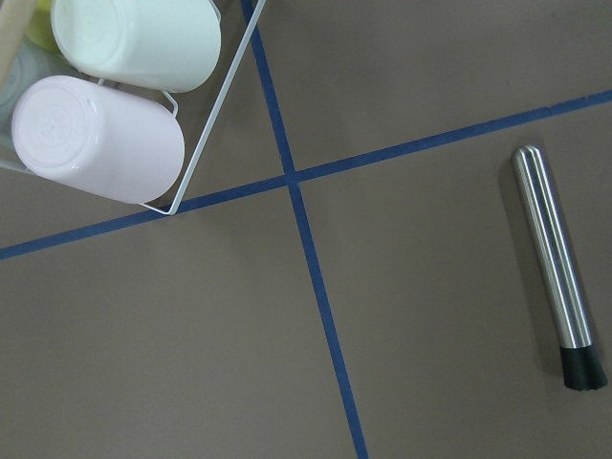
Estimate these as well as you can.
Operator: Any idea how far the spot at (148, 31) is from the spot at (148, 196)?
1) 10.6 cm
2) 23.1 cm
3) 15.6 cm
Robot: 1) 10.6 cm
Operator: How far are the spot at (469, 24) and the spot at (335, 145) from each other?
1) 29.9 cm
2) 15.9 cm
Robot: 2) 15.9 cm
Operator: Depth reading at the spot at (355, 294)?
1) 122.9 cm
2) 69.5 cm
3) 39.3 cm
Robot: 3) 39.3 cm
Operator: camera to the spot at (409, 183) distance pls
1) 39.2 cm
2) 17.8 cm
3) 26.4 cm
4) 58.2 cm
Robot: 1) 39.2 cm
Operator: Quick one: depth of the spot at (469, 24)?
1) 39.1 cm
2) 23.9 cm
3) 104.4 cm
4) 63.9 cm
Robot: 1) 39.1 cm
